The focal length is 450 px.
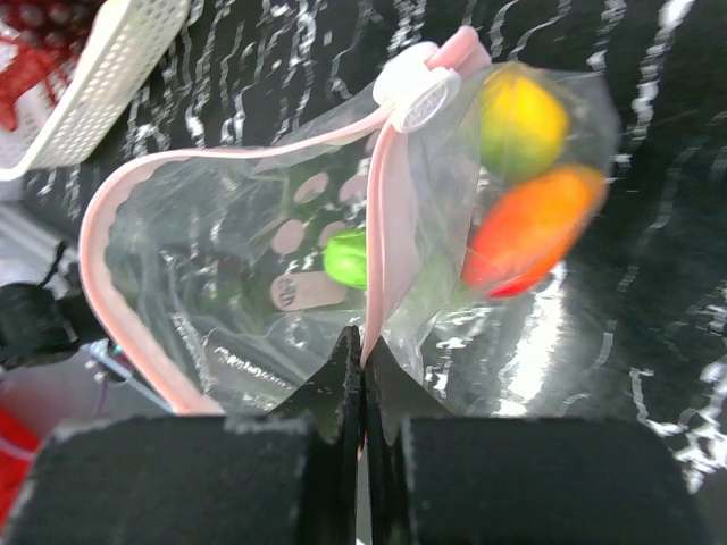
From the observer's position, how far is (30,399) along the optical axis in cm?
70.7

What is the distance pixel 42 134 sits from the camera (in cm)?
46.5

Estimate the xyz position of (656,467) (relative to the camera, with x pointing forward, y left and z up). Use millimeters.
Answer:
(32, -21, -14)

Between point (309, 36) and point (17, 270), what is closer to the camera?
point (309, 36)

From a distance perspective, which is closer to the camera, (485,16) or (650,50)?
(650,50)

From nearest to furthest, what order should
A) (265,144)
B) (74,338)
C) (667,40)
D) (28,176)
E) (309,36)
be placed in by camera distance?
1. (667,40)
2. (309,36)
3. (265,144)
4. (74,338)
5. (28,176)

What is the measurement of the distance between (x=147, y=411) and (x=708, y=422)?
60.2 cm

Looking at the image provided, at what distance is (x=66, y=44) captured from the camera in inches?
18.76

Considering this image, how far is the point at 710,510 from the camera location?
1.042 ft

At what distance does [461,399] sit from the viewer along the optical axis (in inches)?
15.36

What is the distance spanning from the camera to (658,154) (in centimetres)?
30.2

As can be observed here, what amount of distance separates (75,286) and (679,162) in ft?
2.198

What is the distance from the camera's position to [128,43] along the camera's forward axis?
429 millimetres

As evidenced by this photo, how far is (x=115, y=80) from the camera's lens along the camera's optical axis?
0.463 meters

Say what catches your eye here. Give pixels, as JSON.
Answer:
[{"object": "yellow-green fruit", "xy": [521, 119]}, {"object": "pink zip strip", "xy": [376, 227]}, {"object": "orange-red fruit", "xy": [533, 227]}]

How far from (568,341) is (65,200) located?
0.648m

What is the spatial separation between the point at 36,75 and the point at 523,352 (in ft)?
2.076

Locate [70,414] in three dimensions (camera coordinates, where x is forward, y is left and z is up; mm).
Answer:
(661, 447, -207)
